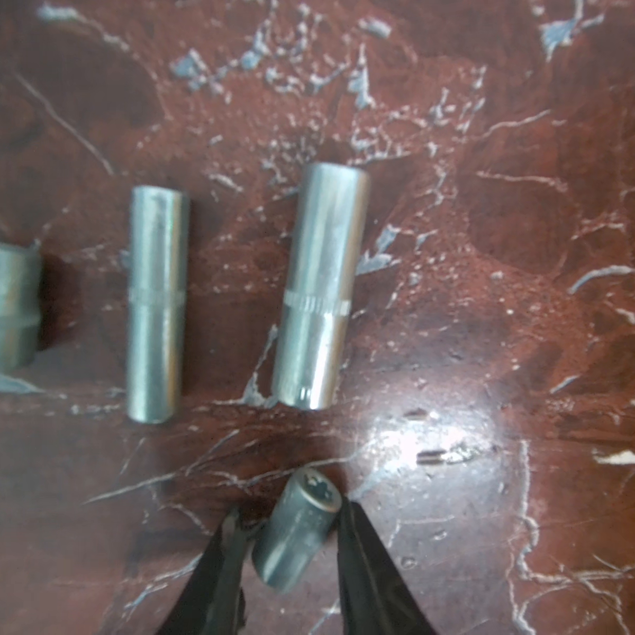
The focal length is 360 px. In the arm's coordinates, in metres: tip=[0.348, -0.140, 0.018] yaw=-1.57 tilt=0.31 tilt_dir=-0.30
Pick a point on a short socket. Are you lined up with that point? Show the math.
Short socket: pixel (298, 527)
Where the gripper would land: (293, 518)
Gap right in the picture ≈ 0.000 m
Gap up in the picture ≈ 0.004 m
Picture right, in the arm's axes = (cos(yaw), sin(yaw)) = (cos(-1.57), sin(-1.57)) = (0.001, -1.000)
Picture up, in the arm's axes = (-sin(yaw), cos(yaw)) = (1.000, 0.001)
Move = gap right × picture right + gap up × picture up = 0.000 × (0.001, -1.000) + 0.004 × (1.000, 0.001) = (0.004, 0.000) m
Goal = tip + move = (0.348, -0.140) + (0.004, 0.000) = (0.352, -0.140) m
Distance to move = √(0.004² + 0.000²) = 0.004 m
Lined up (within 0.02 m)? 0.004 < 0.02, so yes
